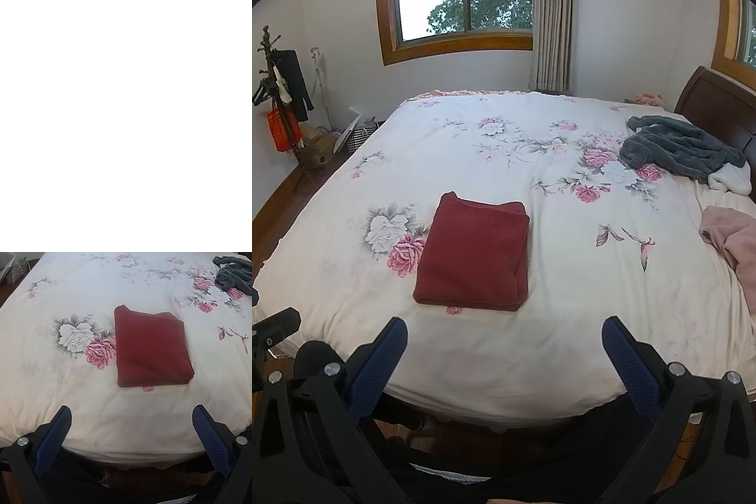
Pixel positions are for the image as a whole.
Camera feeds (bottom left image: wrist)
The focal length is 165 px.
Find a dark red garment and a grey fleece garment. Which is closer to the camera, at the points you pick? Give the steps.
Dark red garment: at (152, 347), depth ≈ 53.1 cm
Grey fleece garment: at (249, 277), depth ≈ 80.9 cm
Compare the depths: 53.1 < 80.9
Closer to the camera: dark red garment
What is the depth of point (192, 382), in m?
0.50
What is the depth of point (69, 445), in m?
0.38
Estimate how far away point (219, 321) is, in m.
0.67
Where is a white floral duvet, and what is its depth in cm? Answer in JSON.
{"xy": [78, 286], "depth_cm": 76.4}
